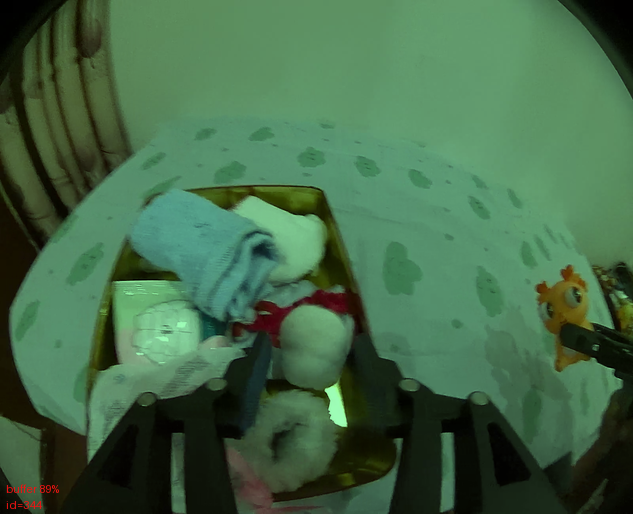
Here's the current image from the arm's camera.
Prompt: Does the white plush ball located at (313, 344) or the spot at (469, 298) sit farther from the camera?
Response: The spot at (469, 298)

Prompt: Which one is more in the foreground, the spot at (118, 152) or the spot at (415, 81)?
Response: The spot at (415, 81)

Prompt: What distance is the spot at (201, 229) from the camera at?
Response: 5.5 inches

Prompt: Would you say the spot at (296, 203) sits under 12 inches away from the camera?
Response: Yes

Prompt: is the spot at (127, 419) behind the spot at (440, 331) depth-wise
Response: No

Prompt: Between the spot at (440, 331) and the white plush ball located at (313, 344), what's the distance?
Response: 5.7 inches

